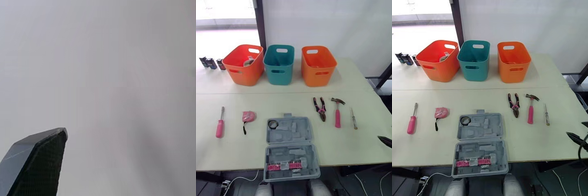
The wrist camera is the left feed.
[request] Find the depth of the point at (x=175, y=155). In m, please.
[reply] Approximately 0.152 m
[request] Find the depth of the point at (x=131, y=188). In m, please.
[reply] Approximately 0.152 m
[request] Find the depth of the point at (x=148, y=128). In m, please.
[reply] Approximately 0.164 m
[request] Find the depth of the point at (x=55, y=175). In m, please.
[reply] Approximately 0.087 m
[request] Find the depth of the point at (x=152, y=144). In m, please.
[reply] Approximately 0.159 m
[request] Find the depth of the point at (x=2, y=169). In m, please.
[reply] Approximately 0.066 m
